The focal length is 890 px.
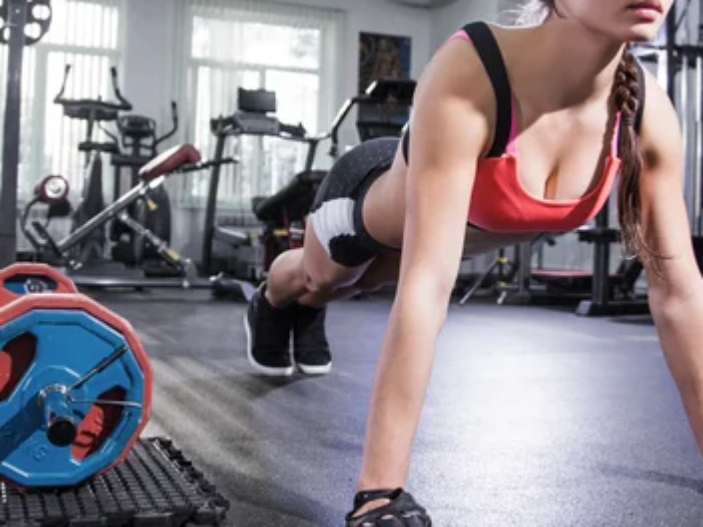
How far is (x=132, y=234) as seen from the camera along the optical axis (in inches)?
283

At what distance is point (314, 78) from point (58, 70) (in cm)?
248

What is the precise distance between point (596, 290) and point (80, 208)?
4.28 metres

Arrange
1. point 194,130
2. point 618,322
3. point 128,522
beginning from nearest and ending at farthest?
1. point 128,522
2. point 618,322
3. point 194,130

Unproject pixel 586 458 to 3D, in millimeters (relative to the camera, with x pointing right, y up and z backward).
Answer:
(426, -352, -1627)

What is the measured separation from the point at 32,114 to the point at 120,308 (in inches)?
173

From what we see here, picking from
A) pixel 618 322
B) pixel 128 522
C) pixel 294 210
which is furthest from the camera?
pixel 294 210

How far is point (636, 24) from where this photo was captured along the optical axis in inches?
43.7

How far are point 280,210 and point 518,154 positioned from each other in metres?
5.00

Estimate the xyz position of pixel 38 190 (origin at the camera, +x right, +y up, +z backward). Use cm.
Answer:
(-213, 50, -613)

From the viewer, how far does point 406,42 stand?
30.9 ft

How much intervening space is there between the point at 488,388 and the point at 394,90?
4041 mm

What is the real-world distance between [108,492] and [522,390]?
55.0 inches

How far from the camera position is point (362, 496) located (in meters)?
1.12

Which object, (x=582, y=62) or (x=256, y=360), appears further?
(x=256, y=360)

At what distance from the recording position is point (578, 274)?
228 inches

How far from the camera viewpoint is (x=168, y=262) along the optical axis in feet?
20.1

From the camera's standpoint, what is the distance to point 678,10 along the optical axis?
4.92 metres

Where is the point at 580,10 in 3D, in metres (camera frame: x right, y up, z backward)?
(0.30, 0.33, -1.15)

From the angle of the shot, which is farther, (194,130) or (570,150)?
(194,130)

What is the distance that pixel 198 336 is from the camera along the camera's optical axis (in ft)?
11.1

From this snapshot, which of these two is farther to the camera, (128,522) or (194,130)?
(194,130)

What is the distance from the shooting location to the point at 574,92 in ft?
4.14
